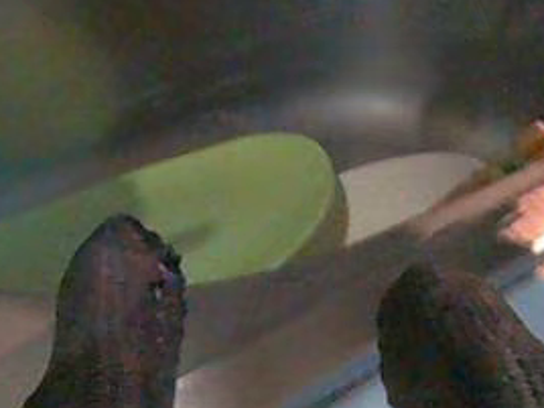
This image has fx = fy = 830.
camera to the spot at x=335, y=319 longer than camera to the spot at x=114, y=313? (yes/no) yes
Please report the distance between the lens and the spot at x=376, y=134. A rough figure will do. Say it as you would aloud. sixty-two centimetres
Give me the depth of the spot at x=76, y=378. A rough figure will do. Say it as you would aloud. seven centimetres
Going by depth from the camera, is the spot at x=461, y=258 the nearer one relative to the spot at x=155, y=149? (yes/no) yes
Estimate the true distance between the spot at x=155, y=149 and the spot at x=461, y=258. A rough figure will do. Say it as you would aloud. forty-one centimetres
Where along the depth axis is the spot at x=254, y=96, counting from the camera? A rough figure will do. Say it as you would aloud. sixty-one centimetres
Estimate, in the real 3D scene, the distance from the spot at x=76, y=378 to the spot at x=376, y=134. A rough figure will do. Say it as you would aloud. fifty-six centimetres
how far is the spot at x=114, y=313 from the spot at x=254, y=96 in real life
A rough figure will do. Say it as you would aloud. fifty-four centimetres
